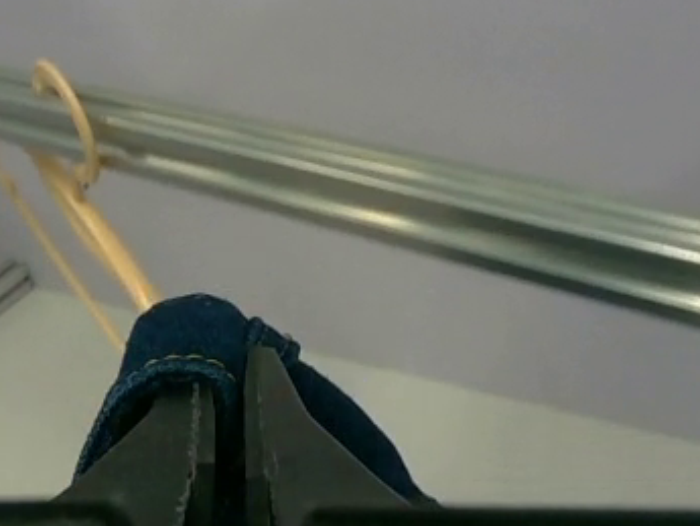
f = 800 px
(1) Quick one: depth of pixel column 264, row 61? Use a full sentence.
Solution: The estimated depth of pixel column 264, row 61 from the camera is 75.2 cm.
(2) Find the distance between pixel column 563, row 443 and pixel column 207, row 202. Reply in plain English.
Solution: Straight-line distance, pixel column 563, row 443 to pixel column 207, row 202: 46.2 cm.
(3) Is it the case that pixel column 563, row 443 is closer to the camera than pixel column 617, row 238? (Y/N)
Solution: N.
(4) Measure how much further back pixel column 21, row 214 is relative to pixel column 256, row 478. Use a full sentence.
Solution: From the camera, pixel column 21, row 214 is more distant than pixel column 256, row 478 by 91.0 cm.
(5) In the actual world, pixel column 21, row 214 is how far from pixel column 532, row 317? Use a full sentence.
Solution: Going straight from pixel column 21, row 214 to pixel column 532, row 317 covers 64.3 cm.
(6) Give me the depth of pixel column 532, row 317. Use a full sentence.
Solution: The distance from the camera to pixel column 532, row 317 comes out to 84.6 cm.
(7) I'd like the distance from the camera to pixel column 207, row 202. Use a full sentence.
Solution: The scene depth at pixel column 207, row 202 is 89.3 cm.
